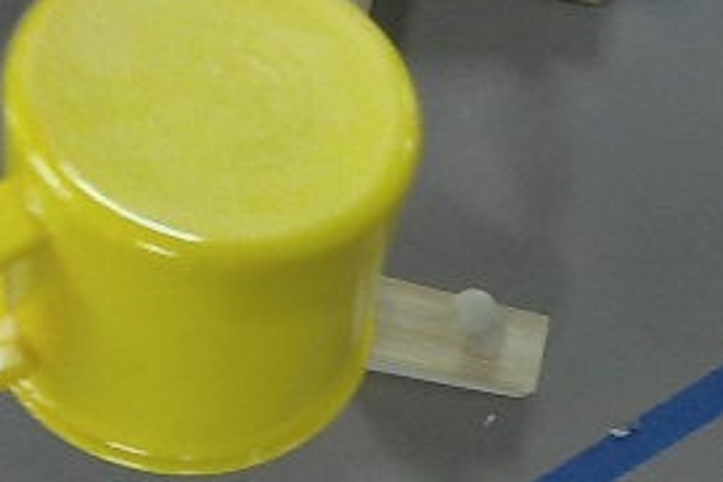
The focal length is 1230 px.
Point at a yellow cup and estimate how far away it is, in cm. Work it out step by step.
Location: (189, 207)
Edge pixels: (2, 146), (378, 274)
Span in the image = sqrt((378 - 2)^2 + (274 - 146)^2) = 397 px
Physical span ≈ 6.3 cm
Depth = focal length * physical span / span in the image = 1230 * 6.3 / 397 = 19.5 cm
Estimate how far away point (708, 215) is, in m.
0.302
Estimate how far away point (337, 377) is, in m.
0.241
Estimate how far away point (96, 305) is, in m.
0.200
